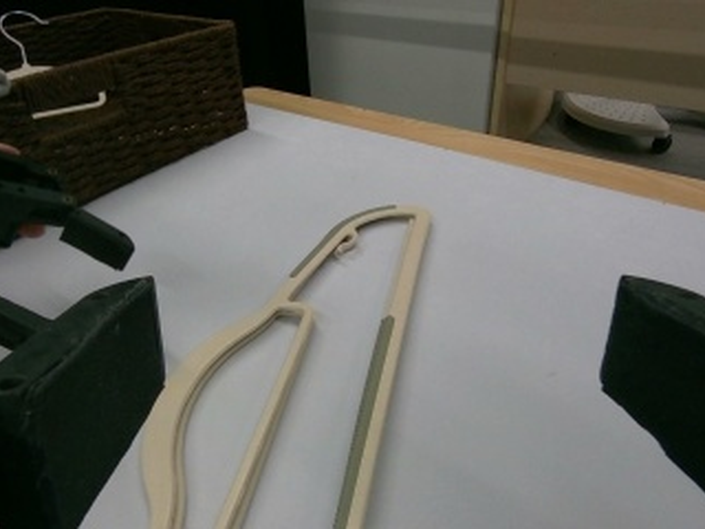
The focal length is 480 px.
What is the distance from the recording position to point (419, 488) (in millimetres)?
222

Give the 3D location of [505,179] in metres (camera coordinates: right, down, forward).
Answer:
(0.138, -0.077, 0.438)

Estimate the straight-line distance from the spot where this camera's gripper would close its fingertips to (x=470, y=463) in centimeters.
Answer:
15.6

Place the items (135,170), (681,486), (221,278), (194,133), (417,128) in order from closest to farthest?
(681,486), (221,278), (135,170), (194,133), (417,128)

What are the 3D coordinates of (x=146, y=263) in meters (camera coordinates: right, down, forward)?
(-0.163, -0.001, 0.374)

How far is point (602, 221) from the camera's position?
0.377 meters

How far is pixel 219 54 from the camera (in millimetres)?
503

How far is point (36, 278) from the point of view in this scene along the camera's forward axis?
36.8 centimetres

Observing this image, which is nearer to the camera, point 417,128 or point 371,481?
point 371,481

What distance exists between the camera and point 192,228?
0.409 meters

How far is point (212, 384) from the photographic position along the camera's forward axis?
0.277 m

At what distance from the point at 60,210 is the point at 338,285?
0.582 feet

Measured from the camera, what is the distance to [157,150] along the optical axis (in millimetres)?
488

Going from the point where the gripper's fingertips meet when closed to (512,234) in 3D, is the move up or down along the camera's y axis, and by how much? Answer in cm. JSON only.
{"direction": "up", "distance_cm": 2.9}

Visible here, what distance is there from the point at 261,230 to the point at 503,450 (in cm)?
25.4

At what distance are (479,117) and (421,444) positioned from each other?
1.461 m

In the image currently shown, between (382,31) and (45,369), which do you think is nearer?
(45,369)

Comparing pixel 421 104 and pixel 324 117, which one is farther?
pixel 421 104

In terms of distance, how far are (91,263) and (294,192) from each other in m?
0.182

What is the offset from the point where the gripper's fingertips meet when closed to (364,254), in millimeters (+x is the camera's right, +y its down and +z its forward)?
(3, -14, 252)

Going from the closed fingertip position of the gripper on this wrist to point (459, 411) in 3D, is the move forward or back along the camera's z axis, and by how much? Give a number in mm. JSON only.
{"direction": "forward", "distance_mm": 141}

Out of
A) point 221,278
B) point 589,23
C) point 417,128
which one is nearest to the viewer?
point 221,278

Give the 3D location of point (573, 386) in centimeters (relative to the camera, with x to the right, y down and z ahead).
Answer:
(11.9, 6.6, 26.1)

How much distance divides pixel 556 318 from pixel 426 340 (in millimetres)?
83

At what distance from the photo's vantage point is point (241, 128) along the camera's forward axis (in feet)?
1.841

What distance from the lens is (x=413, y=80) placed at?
5.239ft

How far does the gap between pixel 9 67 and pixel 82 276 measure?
385 mm
